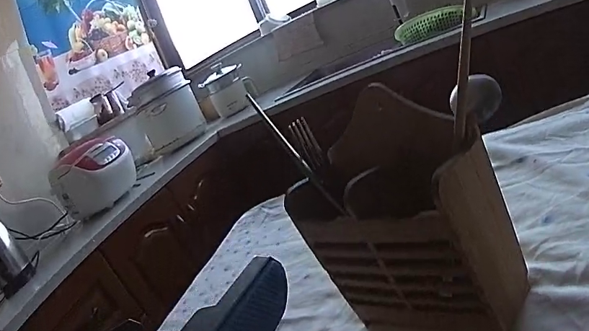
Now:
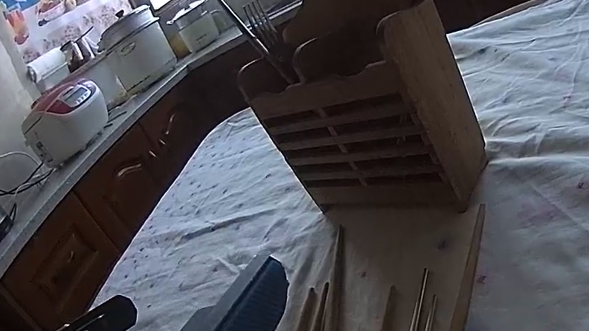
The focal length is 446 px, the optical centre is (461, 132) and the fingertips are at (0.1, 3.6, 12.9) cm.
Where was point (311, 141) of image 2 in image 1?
[359, 268]
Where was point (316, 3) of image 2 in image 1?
[364, 132]
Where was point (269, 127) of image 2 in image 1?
[316, 248]
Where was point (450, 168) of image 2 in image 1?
[496, 305]
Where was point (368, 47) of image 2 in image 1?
[418, 184]
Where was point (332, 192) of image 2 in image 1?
[377, 311]
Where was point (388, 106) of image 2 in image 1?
[438, 249]
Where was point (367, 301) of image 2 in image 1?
out of view
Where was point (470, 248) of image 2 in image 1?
out of view
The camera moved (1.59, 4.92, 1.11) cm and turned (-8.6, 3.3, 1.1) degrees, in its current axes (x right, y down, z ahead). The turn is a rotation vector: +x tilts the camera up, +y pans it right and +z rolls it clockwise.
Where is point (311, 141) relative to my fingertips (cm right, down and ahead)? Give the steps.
Same point in image 1: (359, 268)
Lens distortion: too large to triangulate
Estimated depth ≈ 31.3 cm
Right of the camera ≈ -11.0 cm
Down from the camera ≈ 0.7 cm
From the fingertips = (right, down, depth) - fingertips = (-11.0, 0.7, 31.3) - (0.1, 3.6, 12.9) = (-11.1, -2.9, 18.4) cm
Would the fingertips close on that exact spot? no
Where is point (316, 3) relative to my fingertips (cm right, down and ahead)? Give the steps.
Same point in image 1: (364, 132)
Lens distortion: too large to triangulate
Estimated depth ≈ 31.7 cm
Right of the camera ≈ -11.1 cm
Down from the camera ≈ -9.9 cm
From the fingertips = (right, down, depth) - fingertips = (-11.1, -9.9, 31.7) - (0.1, 3.6, 12.9) = (-11.2, -13.5, 18.8) cm
Would the fingertips close on that exact spot? no
